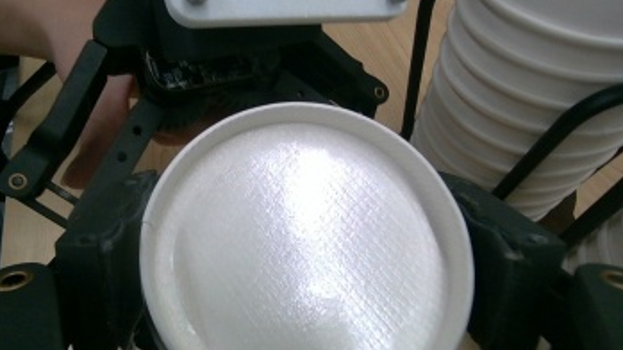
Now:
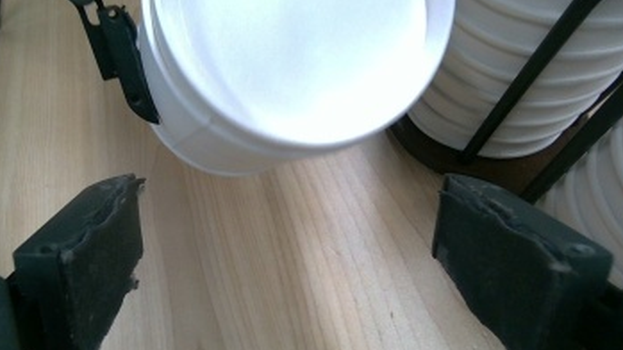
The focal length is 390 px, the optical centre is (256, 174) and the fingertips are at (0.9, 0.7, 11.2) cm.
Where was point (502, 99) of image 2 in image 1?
[511, 172]
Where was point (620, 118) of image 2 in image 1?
out of view
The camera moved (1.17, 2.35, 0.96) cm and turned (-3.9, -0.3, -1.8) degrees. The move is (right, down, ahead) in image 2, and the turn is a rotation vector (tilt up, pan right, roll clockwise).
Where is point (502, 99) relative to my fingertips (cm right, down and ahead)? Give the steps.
In image 1: (511, 172)
Lens distortion: small
With the camera's turn undone = (511, 172) rotated by (3.9, 0.3, 1.8) degrees = (515, 153)
Parallax in y = 153 - 99 = 54 px
Pixels from centre = 153 - 174 = -21 px
Depth = (focal length × move down - pixels from centre × move ahead) / parallax = (390 × 2.35 - (-21) × 0.96) / 54 = (916.5 - (-20.16)) / 54 = 936.66 / 54 = 17.3 cm
Right of the camera = (x - centre x) × depth / focal length = (502 - 256) × 17.3 / 390 = 10.9 cm
Down from the camera = (y - centre y) × depth / focal length = (99 - 174) × 17.3 / 390 = -3.3 cm
From the fingertips = (right, down, depth) - fingertips = (10.9, -3.3, 17.3) - (0.9, 0.7, 11.2) = (10.0, -4.0, 6.1) cm
If I closed now, would that point be between the fingertips? no
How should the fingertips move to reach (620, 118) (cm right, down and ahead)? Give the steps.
In image 1: out of view, so can't triangulate
Depth by eye ≈ 12.4 cm
Right of the camera = (x - centre x) × depth / focal length = (620 - 256) × 12.4 / 390 = 11.6 cm
Down from the camera = (y - centre y) × depth / focal length = (118 - 174) × 12.4 / 390 = -1.8 cm
From the fingertips = (right, down, depth) - fingertips = (11.6, -1.8, 12.4) - (0.9, 0.7, 11.2) = (10.7, -2.5, 1.2) cm
If I closed now, would that point be between the fingertips? no
